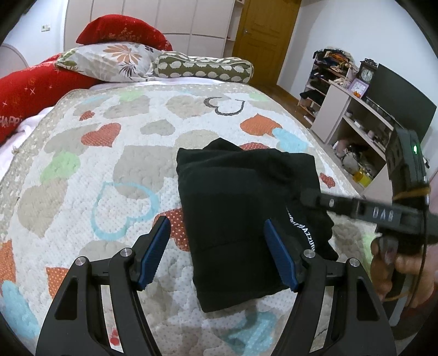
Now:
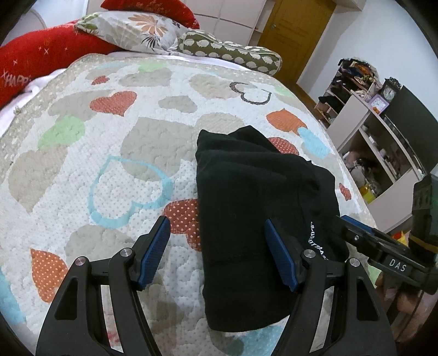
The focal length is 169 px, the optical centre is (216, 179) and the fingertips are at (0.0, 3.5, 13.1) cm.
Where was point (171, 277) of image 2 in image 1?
[165, 275]
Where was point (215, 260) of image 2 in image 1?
[201, 249]
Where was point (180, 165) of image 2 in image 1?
[163, 181]
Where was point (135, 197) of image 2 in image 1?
[129, 213]
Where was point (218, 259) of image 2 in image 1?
[203, 248]
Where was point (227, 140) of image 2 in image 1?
[202, 153]
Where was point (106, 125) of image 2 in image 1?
[98, 156]
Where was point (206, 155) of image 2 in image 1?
[185, 168]
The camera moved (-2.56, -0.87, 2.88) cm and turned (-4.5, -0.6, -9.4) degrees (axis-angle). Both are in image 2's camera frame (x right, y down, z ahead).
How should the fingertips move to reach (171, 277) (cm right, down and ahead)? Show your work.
Match in image 1: (165, 275)
Lens distortion: significant, but it mostly cancels in the depth
With the camera's turn undone = (165, 275) rotated by (4.5, 0.6, 9.4) degrees = (156, 249)
Shift in y = 249 - 277 = -28 px
Pixels from centre = 249 - 179 = 70 px
Depth = (focal length * move down - pixels from centre * move ahead) / shift = (169 * (-0.87) - 70 * 2.88) / (-28) = (-147.03 - 201.6) / (-28) = -348.63 / (-28) = 12.5 cm
Right of the camera ~ -3.9 cm
Down from the camera ~ 8.6 cm
Offset = (right, down, depth) - fingertips = (-3.9, 8.6, 12.5) - (0.0, 3.5, 13.1) = (-3.9, 5.1, -0.6) cm
If I closed now, would that point be between the fingertips? no
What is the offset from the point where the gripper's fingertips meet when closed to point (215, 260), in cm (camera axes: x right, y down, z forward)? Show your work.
Match in image 1: (201, 249)
Lens distortion: too large to triangulate
Estimated depth ~ 11.1 cm
Right of the camera ~ -0.1 cm
Down from the camera ~ 5.8 cm
Offset = (right, down, depth) - fingertips = (-0.1, 5.8, 11.1) - (0.0, 3.5, 13.1) = (-0.1, 2.3, -2.0) cm
If I closed now, would that point be between the fingertips? maybe
